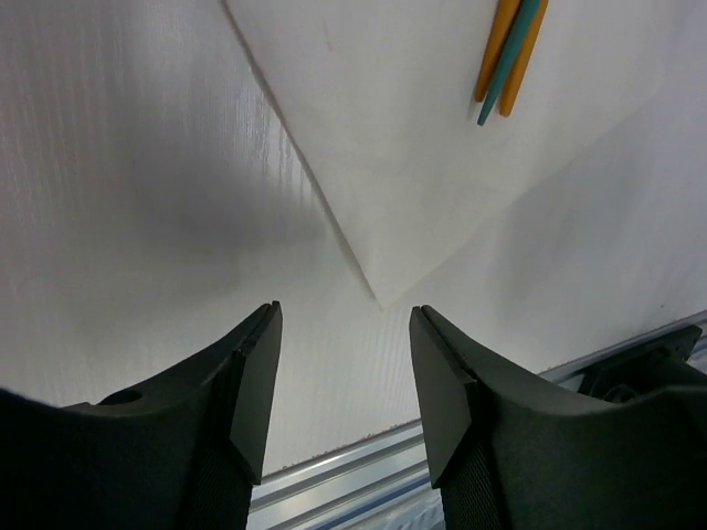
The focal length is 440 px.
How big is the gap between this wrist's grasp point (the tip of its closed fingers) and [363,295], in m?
0.050

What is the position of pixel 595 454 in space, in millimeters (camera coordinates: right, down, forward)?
(26, 20, 46)

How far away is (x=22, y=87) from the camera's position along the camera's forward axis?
0.348ft

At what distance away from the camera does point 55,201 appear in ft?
0.395

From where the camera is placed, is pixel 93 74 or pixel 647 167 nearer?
pixel 93 74

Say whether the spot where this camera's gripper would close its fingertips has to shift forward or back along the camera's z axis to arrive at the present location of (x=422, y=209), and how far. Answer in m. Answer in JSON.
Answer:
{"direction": "forward", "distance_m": 0.043}

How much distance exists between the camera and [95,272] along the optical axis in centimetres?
13.4

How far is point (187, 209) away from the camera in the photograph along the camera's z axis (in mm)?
140

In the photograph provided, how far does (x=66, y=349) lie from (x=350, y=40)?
0.452ft

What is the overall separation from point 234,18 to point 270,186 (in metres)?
0.052

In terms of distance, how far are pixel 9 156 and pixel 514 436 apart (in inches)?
5.24

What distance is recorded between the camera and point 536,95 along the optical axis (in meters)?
0.197

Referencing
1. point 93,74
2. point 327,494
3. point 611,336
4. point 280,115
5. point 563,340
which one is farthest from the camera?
point 611,336

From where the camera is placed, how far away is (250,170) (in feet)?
0.476

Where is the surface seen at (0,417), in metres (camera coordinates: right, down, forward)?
(-0.030, 0.013, 0.036)

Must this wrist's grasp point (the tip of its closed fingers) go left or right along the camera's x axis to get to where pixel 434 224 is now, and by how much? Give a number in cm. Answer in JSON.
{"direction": "right", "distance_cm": 4.0}

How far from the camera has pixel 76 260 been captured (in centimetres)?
13.0

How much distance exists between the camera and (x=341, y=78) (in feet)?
0.481

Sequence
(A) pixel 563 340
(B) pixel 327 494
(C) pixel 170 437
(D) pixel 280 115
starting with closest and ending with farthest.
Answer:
(C) pixel 170 437 → (D) pixel 280 115 → (B) pixel 327 494 → (A) pixel 563 340

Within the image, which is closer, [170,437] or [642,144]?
[170,437]

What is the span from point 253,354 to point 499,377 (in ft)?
0.194

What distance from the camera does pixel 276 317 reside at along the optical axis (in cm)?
14.6

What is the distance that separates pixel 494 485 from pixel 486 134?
0.519ft

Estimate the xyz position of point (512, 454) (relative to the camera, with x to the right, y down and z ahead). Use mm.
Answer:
(23, 27, 63)

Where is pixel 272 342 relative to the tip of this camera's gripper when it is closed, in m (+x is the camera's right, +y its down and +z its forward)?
(-0.023, 0.006, -0.012)

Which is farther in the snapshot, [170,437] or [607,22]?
[607,22]

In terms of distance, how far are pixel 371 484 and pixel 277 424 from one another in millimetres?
106
